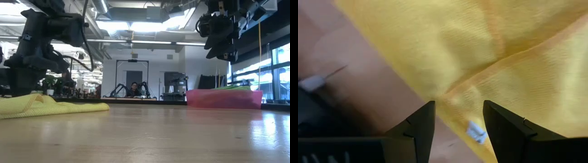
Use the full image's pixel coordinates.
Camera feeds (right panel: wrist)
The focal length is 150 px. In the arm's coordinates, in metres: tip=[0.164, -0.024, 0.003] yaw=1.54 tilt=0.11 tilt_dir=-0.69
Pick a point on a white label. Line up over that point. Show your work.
White label: pixel (476, 131)
Spot straight below the gripper: (457, 98)
Gap right in the image ≈ 0.018 m
Gap up in the image ≈ -0.033 m
Image right, in the arm's axes = (cos(yaw), sin(yaw)) = (cos(1.54), sin(1.54)) = (0.031, 1.000)
Image up, in the arm's axes = (-sin(yaw), cos(yaw)) = (-1.000, 0.031)
Move = gap right · image right + gap up · image up = 0.018 · (0.031, 1.000) + (-0.033) · (-1.000, 0.031) = (0.034, 0.017) m
New position = tip + move = (0.164, -0.024) + (0.034, 0.017) = (0.198, -0.007) m
Distance to move = √(0.034² + 0.017²) = 0.038 m
Lined up before moving (within 0.02 m)? 0.038 ≥ 0.02, so no
